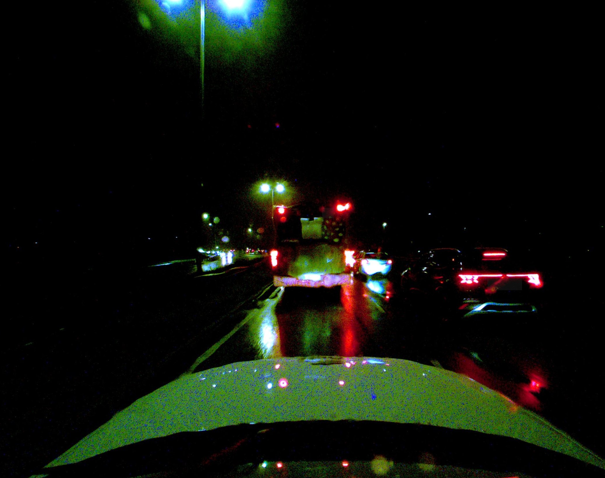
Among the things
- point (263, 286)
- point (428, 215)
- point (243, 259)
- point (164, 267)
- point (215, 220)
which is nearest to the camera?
point (263, 286)

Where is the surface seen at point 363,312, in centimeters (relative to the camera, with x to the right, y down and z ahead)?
(149, 178, 681)

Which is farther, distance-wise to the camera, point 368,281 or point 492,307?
point 368,281

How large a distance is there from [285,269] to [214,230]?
6027 cm

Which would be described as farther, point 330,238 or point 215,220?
point 215,220

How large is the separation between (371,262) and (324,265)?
7081 millimetres

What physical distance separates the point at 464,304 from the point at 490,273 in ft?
2.42

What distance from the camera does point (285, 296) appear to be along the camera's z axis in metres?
9.42

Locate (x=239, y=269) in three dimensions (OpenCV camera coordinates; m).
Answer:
(-3.17, 1.54, 14.38)

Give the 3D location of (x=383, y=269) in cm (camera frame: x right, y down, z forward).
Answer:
(438, 165, 1506)

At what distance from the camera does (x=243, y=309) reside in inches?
294

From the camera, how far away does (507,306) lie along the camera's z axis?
4.78m

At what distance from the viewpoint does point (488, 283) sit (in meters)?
4.92

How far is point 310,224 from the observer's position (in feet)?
29.2

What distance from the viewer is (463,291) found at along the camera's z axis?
502 cm

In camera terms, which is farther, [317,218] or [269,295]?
[269,295]

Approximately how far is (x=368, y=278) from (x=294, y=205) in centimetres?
794

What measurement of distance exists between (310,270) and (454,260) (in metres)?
4.39

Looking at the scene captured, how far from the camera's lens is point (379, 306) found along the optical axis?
24.3 feet

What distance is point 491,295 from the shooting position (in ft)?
16.1

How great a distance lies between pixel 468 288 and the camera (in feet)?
16.2

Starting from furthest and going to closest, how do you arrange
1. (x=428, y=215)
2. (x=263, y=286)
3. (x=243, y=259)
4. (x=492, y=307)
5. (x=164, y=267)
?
1. (x=428, y=215)
2. (x=164, y=267)
3. (x=243, y=259)
4. (x=263, y=286)
5. (x=492, y=307)

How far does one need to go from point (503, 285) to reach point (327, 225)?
16.7 ft
